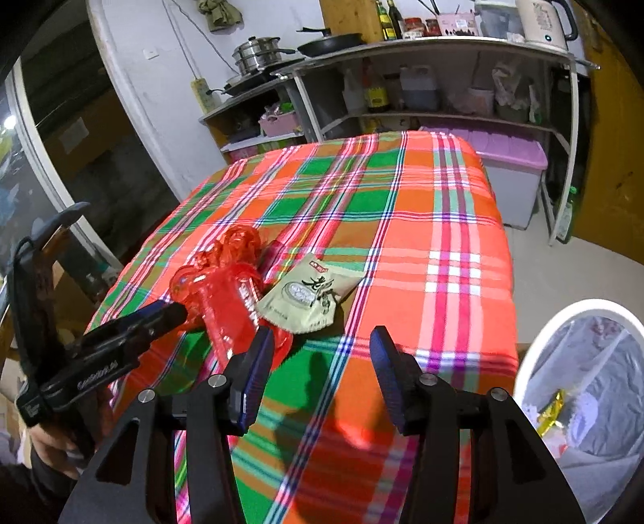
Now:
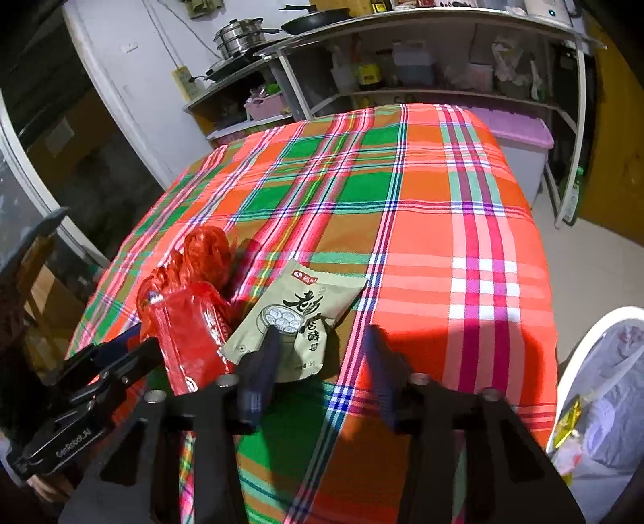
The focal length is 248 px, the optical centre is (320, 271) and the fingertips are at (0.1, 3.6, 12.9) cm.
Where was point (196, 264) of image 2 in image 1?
[235, 253]
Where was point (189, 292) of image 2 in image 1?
[228, 273]
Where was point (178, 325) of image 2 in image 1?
[217, 297]
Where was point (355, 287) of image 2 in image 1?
[357, 277]
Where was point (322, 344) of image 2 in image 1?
[332, 310]
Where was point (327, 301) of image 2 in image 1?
[336, 283]
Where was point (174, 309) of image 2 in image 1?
[215, 285]
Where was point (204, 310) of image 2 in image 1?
[239, 286]
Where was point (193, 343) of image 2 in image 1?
[229, 310]
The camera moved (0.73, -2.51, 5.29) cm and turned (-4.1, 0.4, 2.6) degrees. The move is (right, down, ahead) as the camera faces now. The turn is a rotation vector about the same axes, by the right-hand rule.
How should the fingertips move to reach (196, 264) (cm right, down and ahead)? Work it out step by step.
Same point in image 1: (235, 253)
Lens distortion: too large to triangulate
Depth: about 15.3 cm
Right of the camera: about -8.4 cm
Down from the camera: about -0.5 cm
From the fingertips = (right, down, depth) - fingertips = (-8.4, -0.5, 15.3) - (0.1, 3.6, 12.9) = (-8.5, -4.1, 2.4) cm
Would the fingertips close on that exact spot? no
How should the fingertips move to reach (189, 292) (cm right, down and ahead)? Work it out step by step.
Same point in image 1: (228, 273)
Lens distortion: too large to triangulate
Depth: about 14.3 cm
Right of the camera: about -8.4 cm
Down from the camera: about 1.4 cm
From the fingertips = (right, down, depth) - fingertips = (-8.4, 1.4, 14.3) - (0.1, 3.6, 12.9) = (-8.5, -2.2, 1.4) cm
Would the fingertips close on that exact spot? no
